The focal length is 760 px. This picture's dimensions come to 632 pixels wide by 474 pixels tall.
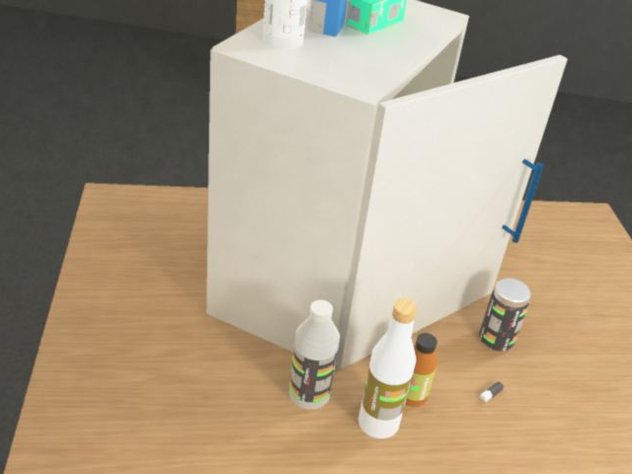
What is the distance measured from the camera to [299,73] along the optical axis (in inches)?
37.03

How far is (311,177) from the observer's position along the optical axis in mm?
996

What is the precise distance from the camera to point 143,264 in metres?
1.328

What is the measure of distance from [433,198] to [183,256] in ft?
1.651

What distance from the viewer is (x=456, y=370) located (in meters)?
1.197

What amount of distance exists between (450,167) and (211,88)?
0.342m

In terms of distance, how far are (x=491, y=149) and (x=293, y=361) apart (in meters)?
0.418

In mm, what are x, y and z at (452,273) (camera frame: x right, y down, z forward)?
(222, 59, 1220)

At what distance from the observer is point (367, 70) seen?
0.970m

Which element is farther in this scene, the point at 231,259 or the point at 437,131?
the point at 231,259

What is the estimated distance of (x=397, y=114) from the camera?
0.913 metres

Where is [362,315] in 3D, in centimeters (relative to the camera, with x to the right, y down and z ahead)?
(7.0, 11.7, 112.4)

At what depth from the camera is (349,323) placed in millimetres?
1112

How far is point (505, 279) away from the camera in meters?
1.207

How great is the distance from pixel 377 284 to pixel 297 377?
6.94 inches

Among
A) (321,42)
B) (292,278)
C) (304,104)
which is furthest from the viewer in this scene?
(292,278)

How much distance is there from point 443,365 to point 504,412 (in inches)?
4.73

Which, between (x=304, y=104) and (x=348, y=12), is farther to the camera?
(x=348, y=12)

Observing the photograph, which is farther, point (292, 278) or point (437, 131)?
point (292, 278)

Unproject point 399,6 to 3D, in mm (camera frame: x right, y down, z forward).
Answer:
(121, -334, 1089)

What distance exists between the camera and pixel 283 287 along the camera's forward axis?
113.0 cm

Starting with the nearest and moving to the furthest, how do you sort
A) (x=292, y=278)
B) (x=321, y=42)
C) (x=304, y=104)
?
1. (x=304, y=104)
2. (x=321, y=42)
3. (x=292, y=278)

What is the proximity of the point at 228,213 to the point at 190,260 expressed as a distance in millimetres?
273
